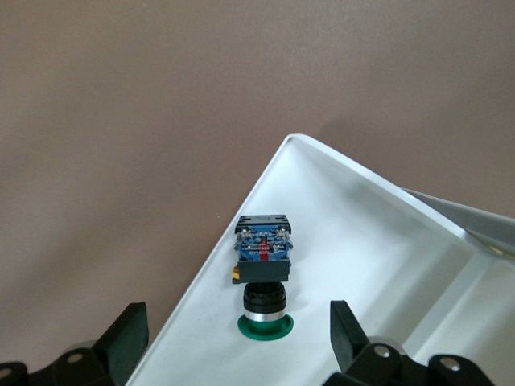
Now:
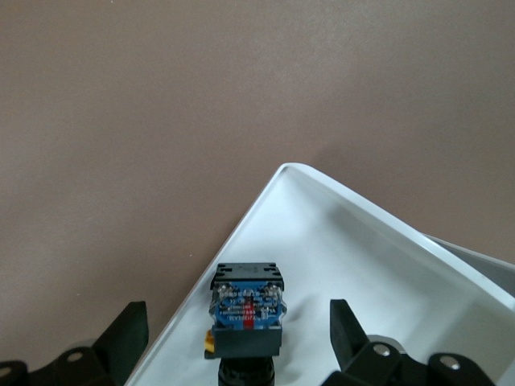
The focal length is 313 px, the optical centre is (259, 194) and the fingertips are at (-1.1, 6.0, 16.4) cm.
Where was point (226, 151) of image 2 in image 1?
[244, 127]
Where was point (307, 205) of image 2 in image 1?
[311, 168]
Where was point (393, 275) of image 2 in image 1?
[384, 223]
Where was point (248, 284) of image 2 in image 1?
[262, 227]
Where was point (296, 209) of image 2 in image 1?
[302, 172]
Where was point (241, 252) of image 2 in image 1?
[259, 208]
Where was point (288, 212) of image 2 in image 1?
[295, 175]
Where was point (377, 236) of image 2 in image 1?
[370, 192]
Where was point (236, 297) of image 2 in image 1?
[254, 237]
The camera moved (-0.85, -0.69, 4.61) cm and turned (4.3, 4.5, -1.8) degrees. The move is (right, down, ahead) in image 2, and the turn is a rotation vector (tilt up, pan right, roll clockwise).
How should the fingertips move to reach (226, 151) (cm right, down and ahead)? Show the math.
Same point in image 1: (244, 127)
Lens distortion: small
With the camera's turn undone = (244, 127) rotated by (-4.3, -4.5, 1.8) degrees = (221, 150)
Disparity in x = 221 - 226 = -5 px, too small to triangulate
Depth ≈ 24.6 cm
Right of the camera = (x - centre x) × depth / focal length = (226 - 259) × 24.6 / 313 = -2.6 cm
Down from the camera = (y - centre y) × depth / focal length = (151 - 194) × 24.6 / 313 = -3.4 cm
From the fingertips = (right, down, depth) - fingertips = (-2.6, -3.4, 24.6) - (-1.1, 6.0, 16.4) = (-1.5, -9.4, 8.2) cm
Between the fingers? no
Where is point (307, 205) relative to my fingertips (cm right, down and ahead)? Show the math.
Same point in image 1: (311, 168)
Lens distortion: small
With the camera's turn undone = (311, 168) rotated by (-4.3, -4.5, 1.8) degrees = (286, 193)
Disparity in x = 286 - 307 = -21 px
Pixels from centre = 286 - 259 = 27 px
Depth = (focal length × move right - pixels from centre × move ahead) / disparity = (313 × (-0.85) - 27 × 4.61) / (-21) = (-266.05 - 124.47) / (-21) = -390.52 / (-21) = 18.6 cm
Right of the camera = (x - centre x) × depth / focal length = (307 - 259) × 18.6 / 313 = 2.9 cm
Down from the camera = (y - centre y) × depth / focal length = (205 - 194) × 18.6 / 313 = 0.7 cm
From the fingertips = (right, down, depth) - fingertips = (2.9, 0.7, 18.6) - (-1.1, 6.0, 16.4) = (4.0, -5.3, 2.2) cm
Between the fingers? no
